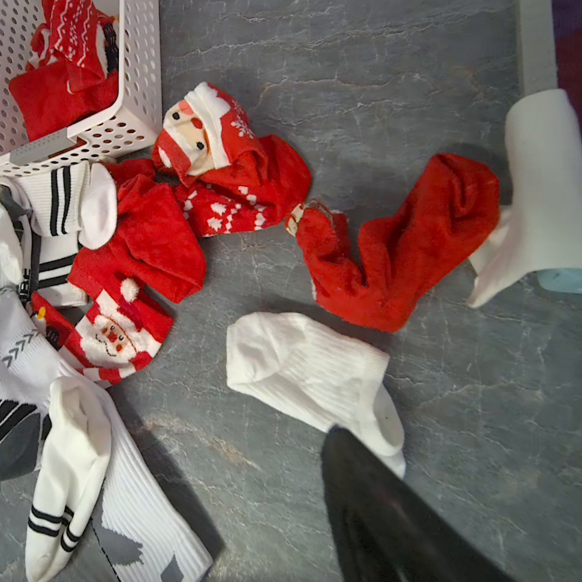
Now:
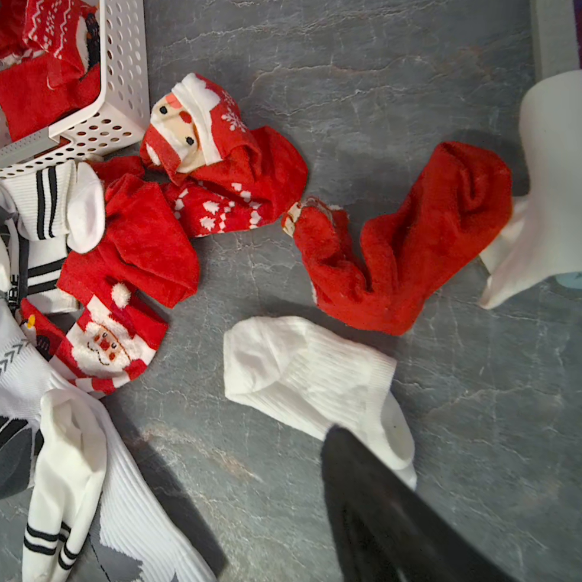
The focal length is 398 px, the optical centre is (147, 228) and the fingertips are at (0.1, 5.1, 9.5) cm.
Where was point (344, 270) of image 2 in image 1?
[342, 266]
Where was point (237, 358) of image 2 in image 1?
[239, 350]
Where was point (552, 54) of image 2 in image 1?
[533, 74]
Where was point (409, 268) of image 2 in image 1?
[402, 267]
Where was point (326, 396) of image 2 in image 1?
[322, 387]
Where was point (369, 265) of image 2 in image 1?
[365, 263]
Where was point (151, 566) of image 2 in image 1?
[150, 549]
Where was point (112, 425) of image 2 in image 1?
[117, 413]
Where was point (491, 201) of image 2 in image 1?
[480, 208]
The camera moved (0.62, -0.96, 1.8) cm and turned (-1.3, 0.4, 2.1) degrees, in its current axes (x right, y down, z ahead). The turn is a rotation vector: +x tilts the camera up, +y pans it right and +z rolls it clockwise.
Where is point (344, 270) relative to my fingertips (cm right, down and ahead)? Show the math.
Match in image 1: (342, 266)
Lens distortion: small
With the camera's turn undone = (342, 266) rotated by (1.3, -0.4, -2.1) degrees = (339, 250)
Shift in y = 250 - 270 = -20 px
Pixels from centre = 250 - 228 = 22 px
Depth = (focal length * move down - pixels from centre * move ahead) / shift = (398 * (-0.96) - 22 * 1.8) / (-20) = (-382.08 - 39.6) / (-20) = -421.68 / (-20) = 21.1 cm
Right of the camera = (x - centre x) * depth / focal length = (344 - 147) * 21.1 / 398 = 10.4 cm
Down from the camera = (y - centre y) * depth / focal length = (270 - 228) * 21.1 / 398 = 2.2 cm
From the fingertips = (right, down, depth) - fingertips = (10.4, 2.2, 21.1) - (0.1, 5.1, 9.5) = (10.3, -2.9, 11.6) cm
If I closed now, would that point be between the fingertips? no
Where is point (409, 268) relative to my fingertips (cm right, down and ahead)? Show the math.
Match in image 1: (402, 267)
Lens distortion: small
With the camera's turn undone = (402, 267) rotated by (1.3, -0.4, -2.1) degrees = (399, 248)
Shift in y = 248 - 268 = -20 px
Pixels from centre = 248 - 228 = 20 px
Depth = (focal length * move down - pixels from centre * move ahead) / shift = (398 * (-0.96) - 20 * 1.8) / (-20) = (-382.08 - 36) / (-20) = -418.08 / (-20) = 20.9 cm
Right of the camera = (x - centre x) * depth / focal length = (409 - 147) * 20.9 / 398 = 13.8 cm
Down from the camera = (y - centre y) * depth / focal length = (268 - 228) * 20.9 / 398 = 2.1 cm
From the fingertips = (right, down, depth) - fingertips = (13.8, 2.1, 20.9) - (0.1, 5.1, 9.5) = (13.7, -3.0, 11.4) cm
If I closed now, would that point be between the fingertips? no
